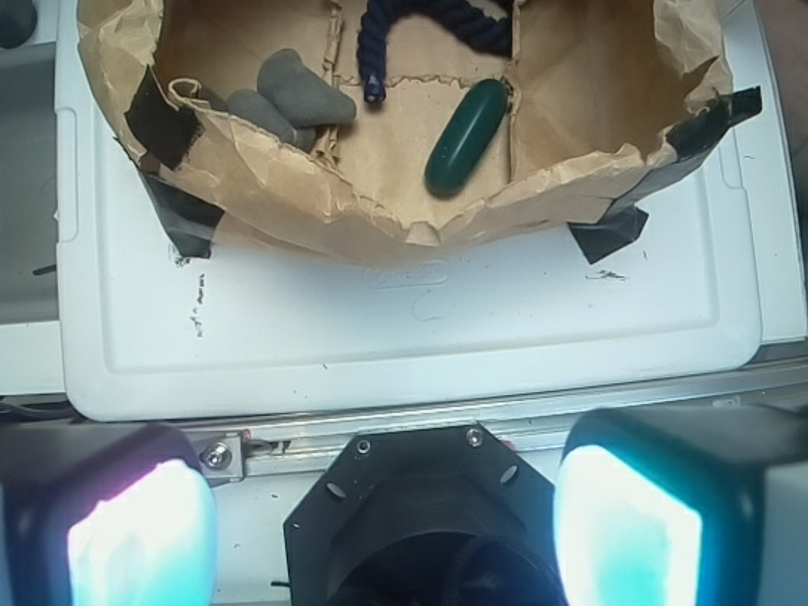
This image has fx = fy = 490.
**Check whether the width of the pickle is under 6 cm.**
Yes.

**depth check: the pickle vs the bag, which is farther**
The pickle.

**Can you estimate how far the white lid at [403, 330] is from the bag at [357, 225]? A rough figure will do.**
Approx. 13 cm.

